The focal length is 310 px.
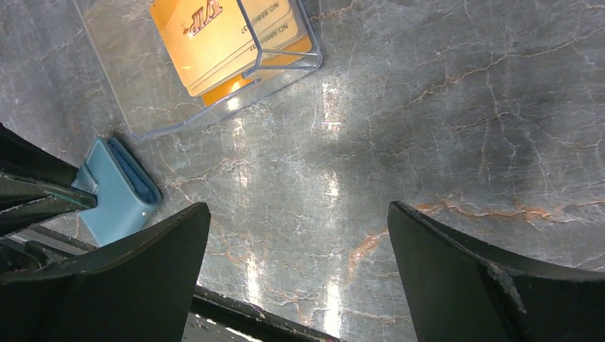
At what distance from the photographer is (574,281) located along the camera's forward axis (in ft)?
0.159

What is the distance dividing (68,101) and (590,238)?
0.397 metres

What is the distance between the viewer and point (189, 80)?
193mm

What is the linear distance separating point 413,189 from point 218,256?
0.167m

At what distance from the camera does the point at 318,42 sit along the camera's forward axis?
0.167 metres

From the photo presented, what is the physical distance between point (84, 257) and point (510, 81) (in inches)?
6.71

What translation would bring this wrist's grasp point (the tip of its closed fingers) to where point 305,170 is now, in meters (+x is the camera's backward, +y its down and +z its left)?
(-0.044, -0.018, -0.004)

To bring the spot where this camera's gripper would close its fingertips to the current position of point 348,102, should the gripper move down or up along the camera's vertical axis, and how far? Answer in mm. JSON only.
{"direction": "up", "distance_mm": 55}

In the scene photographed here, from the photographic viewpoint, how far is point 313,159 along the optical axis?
0.189m

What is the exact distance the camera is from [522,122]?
0.136 meters

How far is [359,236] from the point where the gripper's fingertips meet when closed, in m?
0.059

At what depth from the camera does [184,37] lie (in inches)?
7.25

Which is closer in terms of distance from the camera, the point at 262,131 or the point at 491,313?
the point at 491,313

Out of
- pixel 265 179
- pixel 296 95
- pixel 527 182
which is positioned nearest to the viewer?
pixel 527 182

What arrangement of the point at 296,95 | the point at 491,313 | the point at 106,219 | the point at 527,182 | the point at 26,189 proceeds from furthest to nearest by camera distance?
the point at 106,219, the point at 26,189, the point at 296,95, the point at 527,182, the point at 491,313

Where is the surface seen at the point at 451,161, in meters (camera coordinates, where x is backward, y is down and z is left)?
(-0.153, -0.005, -0.075)

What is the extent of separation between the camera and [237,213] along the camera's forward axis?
0.756ft

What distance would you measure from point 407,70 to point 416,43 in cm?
1.3

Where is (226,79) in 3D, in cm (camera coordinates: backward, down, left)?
(-18.5, -5.6, 4.5)

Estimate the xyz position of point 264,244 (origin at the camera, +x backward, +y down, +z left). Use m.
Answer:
(-0.227, 0.053, 0.027)

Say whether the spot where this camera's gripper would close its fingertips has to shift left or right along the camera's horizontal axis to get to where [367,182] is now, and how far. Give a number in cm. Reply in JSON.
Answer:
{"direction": "right", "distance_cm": 3.9}

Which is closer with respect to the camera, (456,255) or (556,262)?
(456,255)

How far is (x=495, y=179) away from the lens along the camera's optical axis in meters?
0.147

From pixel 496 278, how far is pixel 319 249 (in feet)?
0.472

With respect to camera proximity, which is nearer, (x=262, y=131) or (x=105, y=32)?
(x=262, y=131)

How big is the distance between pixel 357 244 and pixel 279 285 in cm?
7.7

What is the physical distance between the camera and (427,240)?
0.103 meters
